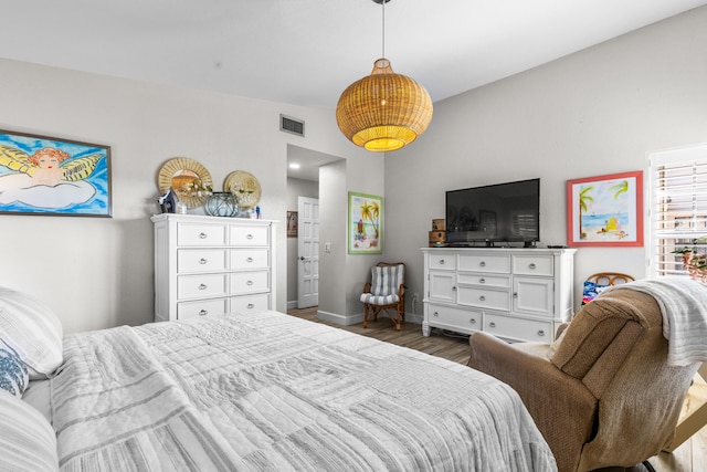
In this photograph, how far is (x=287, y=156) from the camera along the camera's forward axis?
175 inches

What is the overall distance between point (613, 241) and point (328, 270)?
3313 millimetres

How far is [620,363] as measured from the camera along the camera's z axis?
127 cm

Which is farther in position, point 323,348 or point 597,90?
point 597,90

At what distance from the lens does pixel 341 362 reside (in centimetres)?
123

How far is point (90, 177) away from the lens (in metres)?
2.67

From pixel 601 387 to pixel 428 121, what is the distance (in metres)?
1.62

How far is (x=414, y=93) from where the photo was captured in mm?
1903

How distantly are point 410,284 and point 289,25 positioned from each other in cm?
345

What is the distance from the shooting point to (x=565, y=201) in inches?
133

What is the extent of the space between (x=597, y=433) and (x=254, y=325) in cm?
161

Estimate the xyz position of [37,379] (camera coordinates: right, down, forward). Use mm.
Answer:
(-1084, 492, 1120)

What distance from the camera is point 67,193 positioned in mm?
2562

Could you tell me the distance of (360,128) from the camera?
2.03m

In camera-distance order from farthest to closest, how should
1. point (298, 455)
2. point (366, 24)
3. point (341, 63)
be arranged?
point (341, 63) > point (366, 24) > point (298, 455)

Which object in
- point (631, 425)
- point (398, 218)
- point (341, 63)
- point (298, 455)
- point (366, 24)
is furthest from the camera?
point (398, 218)

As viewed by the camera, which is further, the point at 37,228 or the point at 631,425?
the point at 37,228

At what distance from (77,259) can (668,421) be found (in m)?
3.87

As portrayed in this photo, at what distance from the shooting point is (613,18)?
2697 millimetres

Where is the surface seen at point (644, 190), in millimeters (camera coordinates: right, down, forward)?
(2582, -402, 2900)

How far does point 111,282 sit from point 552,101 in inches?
181

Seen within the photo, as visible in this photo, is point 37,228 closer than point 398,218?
Yes

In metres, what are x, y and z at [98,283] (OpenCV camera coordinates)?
(-2.13, 0.40, 2.73)
